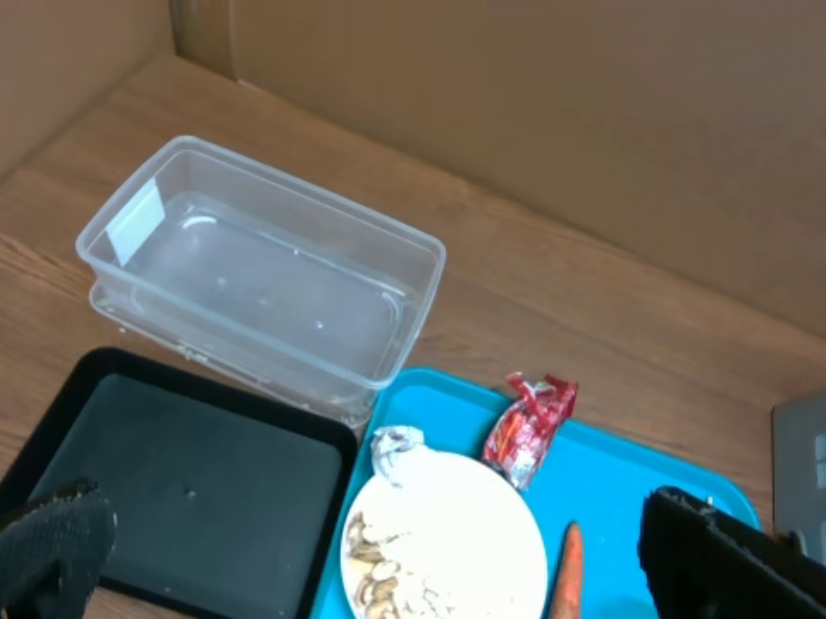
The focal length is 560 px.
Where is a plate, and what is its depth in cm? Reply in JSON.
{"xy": [456, 506], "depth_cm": 52.6}
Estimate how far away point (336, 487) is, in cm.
52.3
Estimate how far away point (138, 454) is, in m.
0.51
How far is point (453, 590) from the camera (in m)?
0.48
